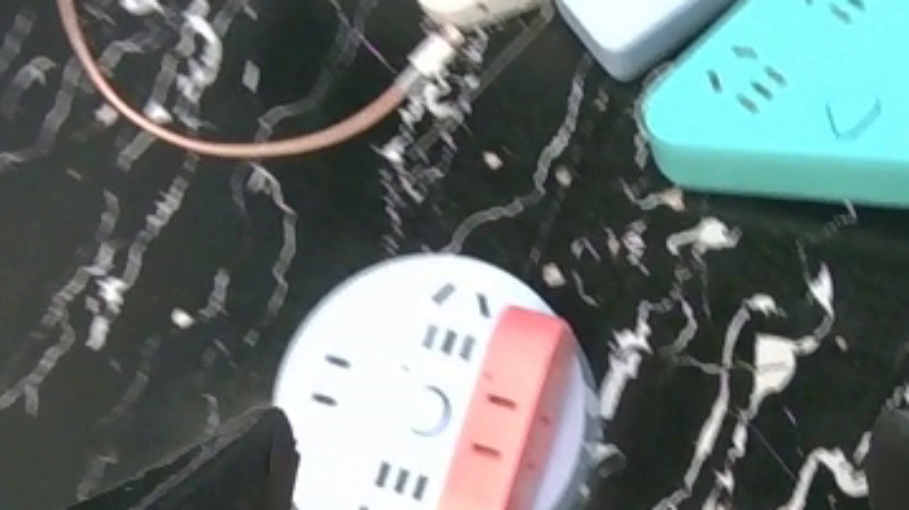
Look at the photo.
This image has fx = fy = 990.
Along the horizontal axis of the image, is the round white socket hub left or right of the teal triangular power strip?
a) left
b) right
a
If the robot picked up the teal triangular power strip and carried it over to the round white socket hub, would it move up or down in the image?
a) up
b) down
b
